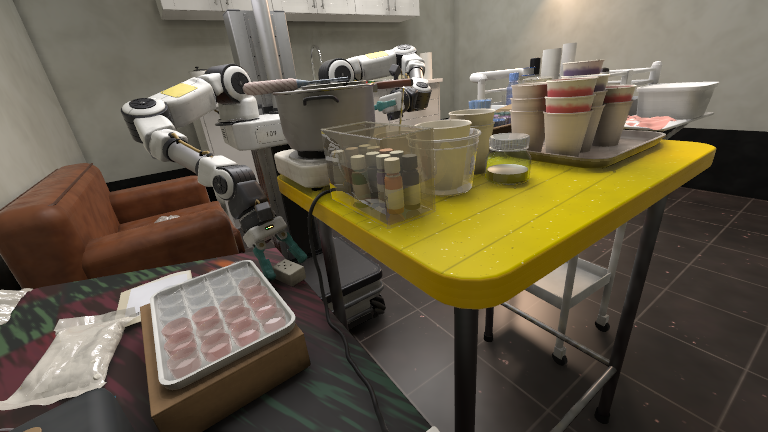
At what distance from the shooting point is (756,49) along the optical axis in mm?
1968

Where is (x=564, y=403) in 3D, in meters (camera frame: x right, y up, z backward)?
(0.546, -0.567, -0.974)

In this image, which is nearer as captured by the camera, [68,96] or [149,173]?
[68,96]

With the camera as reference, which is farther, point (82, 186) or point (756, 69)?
point (756, 69)

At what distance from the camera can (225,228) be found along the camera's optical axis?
3.710 ft

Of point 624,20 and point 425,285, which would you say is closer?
point 425,285

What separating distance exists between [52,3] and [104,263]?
6.985ft

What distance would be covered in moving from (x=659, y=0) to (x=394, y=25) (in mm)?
2143

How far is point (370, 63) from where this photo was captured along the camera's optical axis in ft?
3.691

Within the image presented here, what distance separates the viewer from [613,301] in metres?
1.362

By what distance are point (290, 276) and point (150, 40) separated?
8.534 ft

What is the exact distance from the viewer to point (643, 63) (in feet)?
7.956

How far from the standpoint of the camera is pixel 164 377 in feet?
1.159

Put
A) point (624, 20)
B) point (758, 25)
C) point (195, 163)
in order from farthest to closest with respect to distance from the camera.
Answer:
point (624, 20)
point (758, 25)
point (195, 163)

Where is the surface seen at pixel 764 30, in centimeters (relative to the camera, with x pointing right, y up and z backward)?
(227.2, 110.8, -192.2)

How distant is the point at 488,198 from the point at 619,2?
302.4 centimetres

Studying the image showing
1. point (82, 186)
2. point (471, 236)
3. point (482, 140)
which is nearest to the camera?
point (471, 236)

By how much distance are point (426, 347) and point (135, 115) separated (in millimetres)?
1131

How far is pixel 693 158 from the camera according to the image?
1.769ft

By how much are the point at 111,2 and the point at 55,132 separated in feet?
3.199

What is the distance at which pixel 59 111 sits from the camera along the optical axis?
80.28 inches

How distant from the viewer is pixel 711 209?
2.060 m

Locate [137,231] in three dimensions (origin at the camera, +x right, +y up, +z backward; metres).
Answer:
(-0.800, -0.050, -1.044)
